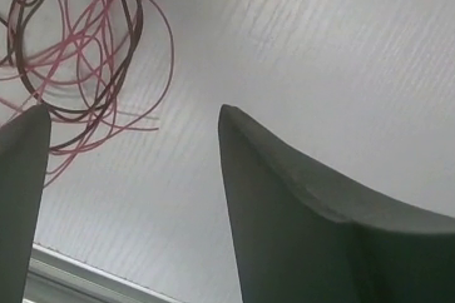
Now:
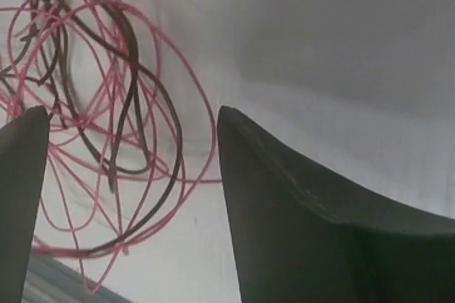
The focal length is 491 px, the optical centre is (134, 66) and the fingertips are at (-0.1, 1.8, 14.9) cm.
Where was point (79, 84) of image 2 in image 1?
[32, 36]
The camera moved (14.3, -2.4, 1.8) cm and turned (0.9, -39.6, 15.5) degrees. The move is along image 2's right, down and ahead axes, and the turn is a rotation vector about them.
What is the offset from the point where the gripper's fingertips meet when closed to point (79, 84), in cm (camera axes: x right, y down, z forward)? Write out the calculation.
Same point in image 1: (32, 36)
Lens distortion: small
Without the rotation = (32, 36) rotated by (-0.9, 39.6, -15.5) degrees = (385, 22)
Disparity in x = 385 − 79 = 306 px
Pixels from centre = 385 − 134 = 251 px
Depth = (focal length × move right − pixels from centre × move ahead) / disparity = (491 × 14.3 − 251 × 1.8) / 306 = (7021.3 − 451.8) / 306 = 6569.5 / 306 = 21.5 cm
Right of the camera = (x − centre x) × depth / focal length = (79 − 134) × 21.5 / 491 = -2.4 cm
Down from the camera = (y − centre y) × depth / focal length = (84 − 66) × 21.5 / 491 = 0.8 cm
From the fingertips = (right, down, depth) − fingertips = (-2.4, 0.8, 21.5) − (-0.1, 1.8, 14.9) = (-2.3, -1.0, 6.6) cm
Would closing now pinch that exact spot? no
